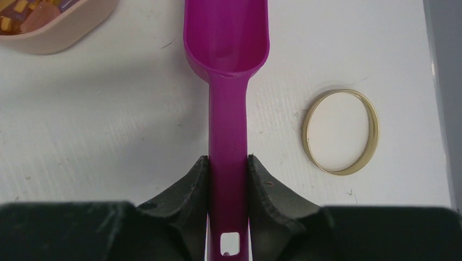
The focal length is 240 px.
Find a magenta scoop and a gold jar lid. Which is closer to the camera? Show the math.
Magenta scoop: pixel (226, 37), depth ≈ 16.1 cm
Gold jar lid: pixel (364, 157), depth ≈ 24.4 cm
Compare the depths: 16.1 < 24.4
Closer: magenta scoop
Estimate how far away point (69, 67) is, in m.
0.17
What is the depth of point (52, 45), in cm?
15.4
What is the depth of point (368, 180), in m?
0.25
